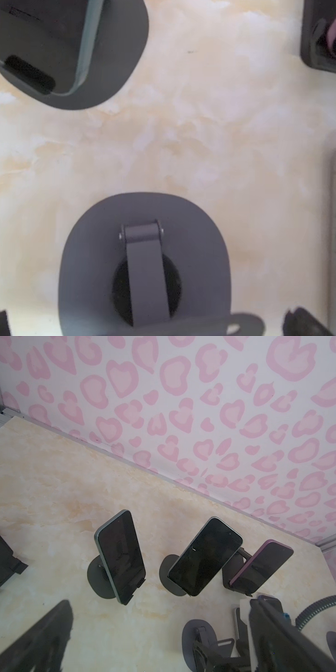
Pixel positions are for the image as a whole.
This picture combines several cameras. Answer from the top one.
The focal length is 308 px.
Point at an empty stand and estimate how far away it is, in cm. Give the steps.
Position in the image: (143, 246)
Edges: (59, 309), (229, 309)
Size in pixels = 229 − 59 = 170 px
Real size ≈ 8.1 cm
Distance = focal length × real size / size in pixels = 308 × 8.1 / 170 = 14.7 cm
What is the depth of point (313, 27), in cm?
16.4
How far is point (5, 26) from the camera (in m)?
0.106
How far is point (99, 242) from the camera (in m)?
0.150
